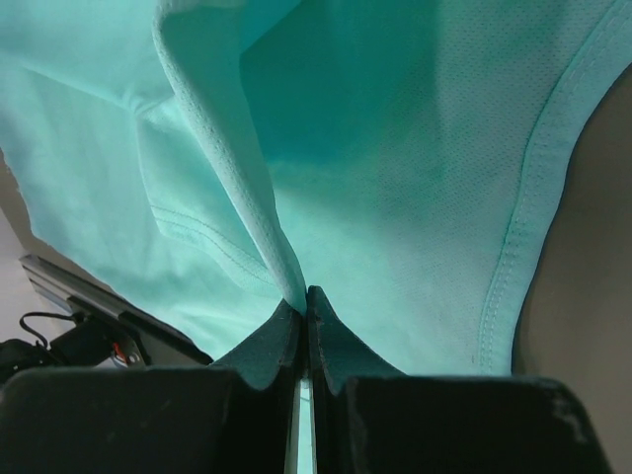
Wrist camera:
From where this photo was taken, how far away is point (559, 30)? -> I'd estimate 11.5cm.
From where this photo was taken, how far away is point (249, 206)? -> I'd estimate 13.5cm.
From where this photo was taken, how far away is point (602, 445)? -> I'd estimate 17.2cm.
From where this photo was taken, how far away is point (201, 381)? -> I'd estimate 3.3cm.
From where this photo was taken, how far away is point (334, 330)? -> I'd estimate 9.8cm.
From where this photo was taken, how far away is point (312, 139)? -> I'd estimate 18.6cm.
